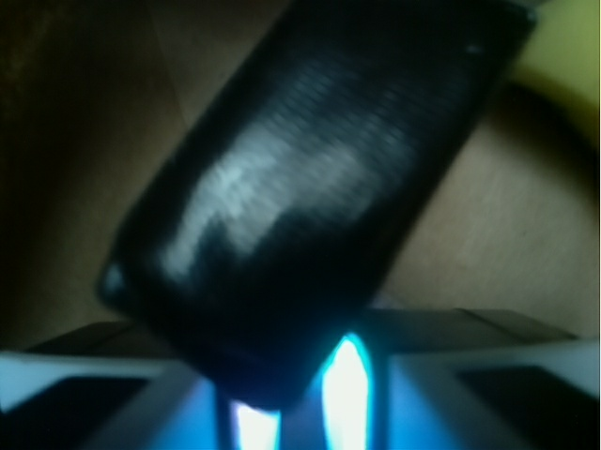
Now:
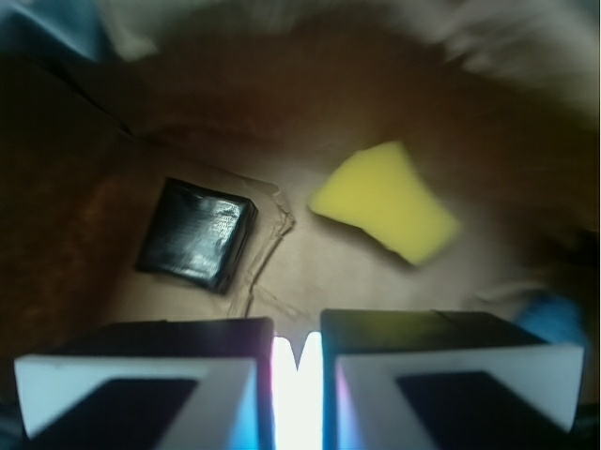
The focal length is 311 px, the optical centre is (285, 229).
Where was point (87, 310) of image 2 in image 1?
[12, 249]
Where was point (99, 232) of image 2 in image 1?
[37, 102]
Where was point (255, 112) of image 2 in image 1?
out of view
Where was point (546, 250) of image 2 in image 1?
out of view
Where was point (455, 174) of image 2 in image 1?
out of view
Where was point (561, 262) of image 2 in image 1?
out of view
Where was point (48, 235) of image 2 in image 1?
out of view
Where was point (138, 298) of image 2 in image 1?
[98, 239]
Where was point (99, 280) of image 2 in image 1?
[32, 196]
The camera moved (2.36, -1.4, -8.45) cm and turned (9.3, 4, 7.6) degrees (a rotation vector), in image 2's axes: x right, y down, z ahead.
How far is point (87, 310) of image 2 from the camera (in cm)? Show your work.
Match in image 1: (12, 249)
Lens distortion: too large to triangulate
Estimated depth ≈ 15.8 cm
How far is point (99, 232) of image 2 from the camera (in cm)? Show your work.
Match in image 1: (37, 102)
Lens distortion: too large to triangulate
Estimated depth ≈ 16.0 cm
